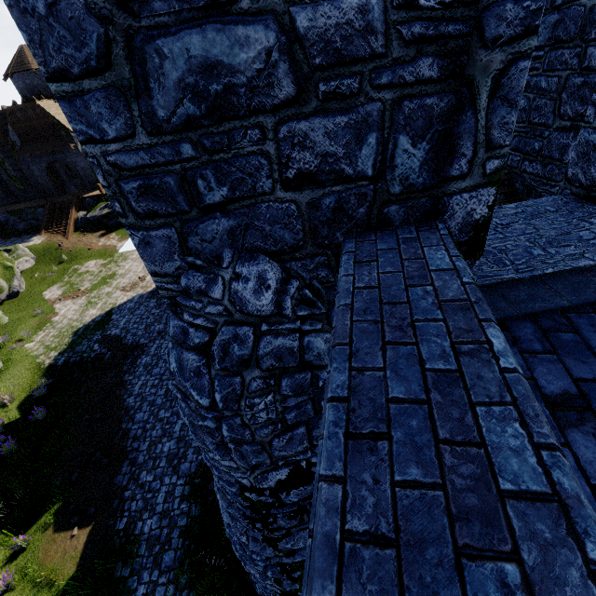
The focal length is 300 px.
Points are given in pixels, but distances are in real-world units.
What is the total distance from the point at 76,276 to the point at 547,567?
33.2 m

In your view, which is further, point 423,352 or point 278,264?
point 278,264

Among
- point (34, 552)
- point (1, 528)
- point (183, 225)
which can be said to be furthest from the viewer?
point (1, 528)

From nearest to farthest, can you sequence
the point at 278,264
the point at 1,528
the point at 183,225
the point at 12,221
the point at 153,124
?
1. the point at 153,124
2. the point at 183,225
3. the point at 278,264
4. the point at 1,528
5. the point at 12,221

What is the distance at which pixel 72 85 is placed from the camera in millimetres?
2107

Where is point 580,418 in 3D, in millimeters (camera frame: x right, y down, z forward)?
(2132, 910, 2248)

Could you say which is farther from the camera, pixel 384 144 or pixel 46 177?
pixel 46 177

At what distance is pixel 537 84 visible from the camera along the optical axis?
7004 millimetres

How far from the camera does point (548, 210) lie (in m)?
4.70

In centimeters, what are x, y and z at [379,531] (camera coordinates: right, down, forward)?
(29, 84, 107)

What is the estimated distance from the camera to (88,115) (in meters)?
2.22

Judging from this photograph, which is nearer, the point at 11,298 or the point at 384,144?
the point at 384,144

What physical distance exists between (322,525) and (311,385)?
8.50 ft

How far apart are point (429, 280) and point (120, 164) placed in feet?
8.47

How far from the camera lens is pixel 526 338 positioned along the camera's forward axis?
2.88m

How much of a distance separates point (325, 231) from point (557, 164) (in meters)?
7.38

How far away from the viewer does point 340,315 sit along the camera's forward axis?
2.03 meters

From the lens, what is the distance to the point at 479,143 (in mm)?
2383

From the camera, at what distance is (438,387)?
4.87ft

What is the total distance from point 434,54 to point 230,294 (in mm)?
2534

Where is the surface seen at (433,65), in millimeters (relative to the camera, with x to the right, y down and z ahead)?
(1009, -1730, 2219)

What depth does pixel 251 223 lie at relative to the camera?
9.18ft

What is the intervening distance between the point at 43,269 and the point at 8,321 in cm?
835
